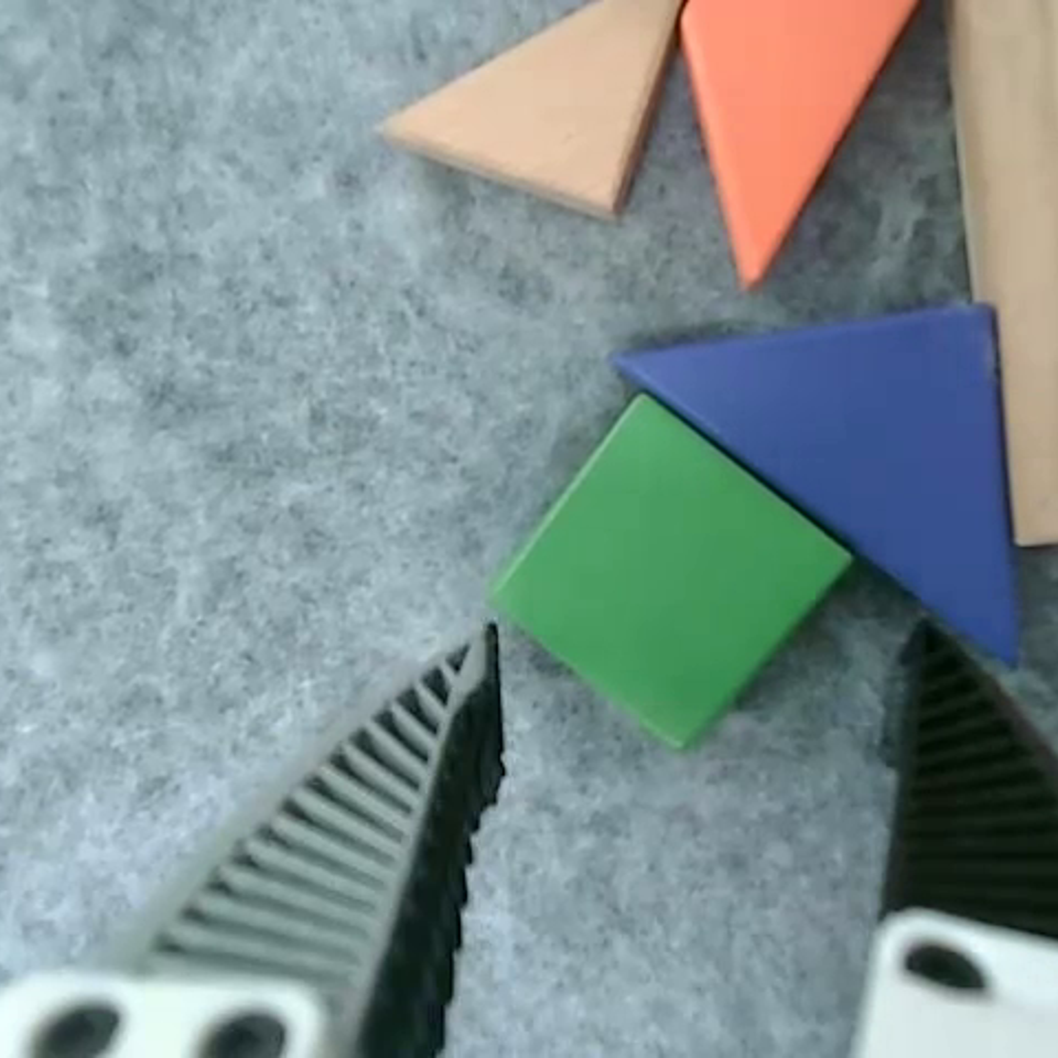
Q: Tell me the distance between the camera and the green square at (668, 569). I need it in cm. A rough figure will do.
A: The depth is 13 centimeters.
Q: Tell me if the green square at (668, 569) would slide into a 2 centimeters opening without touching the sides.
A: No.
